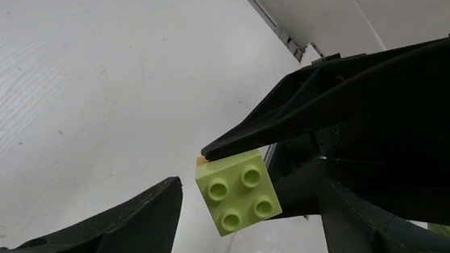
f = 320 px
Input: distance from camera to the light green brick @ column 235, row 185 (mm)?
Output: 142
Input: Width across the light green brick @ column 235, row 185, please. (Unit: mm)
Output: 31
